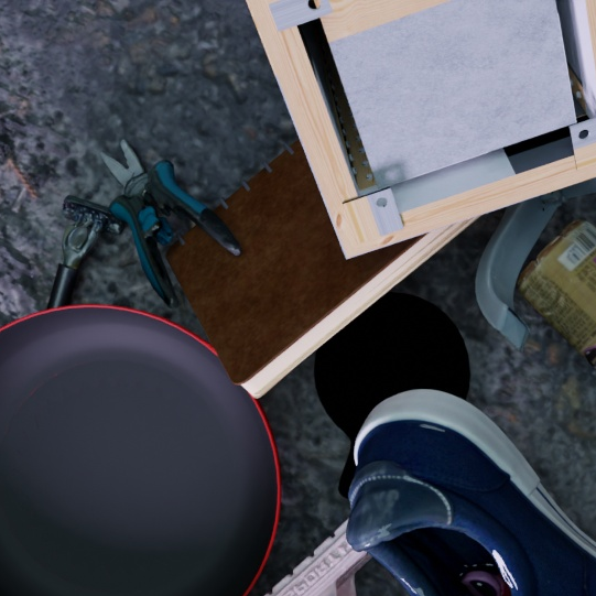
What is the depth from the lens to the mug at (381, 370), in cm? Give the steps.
Edge pixels: (316, 392), (463, 337)
Physical span across the line of sight ≈ 9.2 cm
Span in pixels = √((463 − 316)² + (392 − 337)²) = 157 px
Focal length ≈ 1010 px
Distance from the camera = focal length × physical span ÷ span in pixels = 1010 × 9.2 ÷ 157 = 59.2 cm
